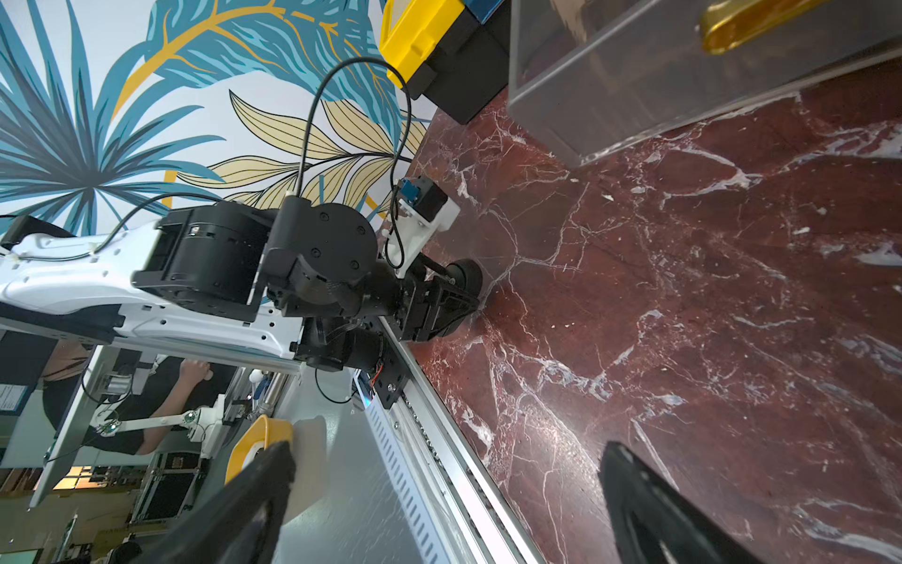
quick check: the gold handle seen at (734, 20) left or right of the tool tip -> right
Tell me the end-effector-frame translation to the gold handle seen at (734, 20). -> 9.1 cm to the right, 11.1 cm up and 6.1 cm forward
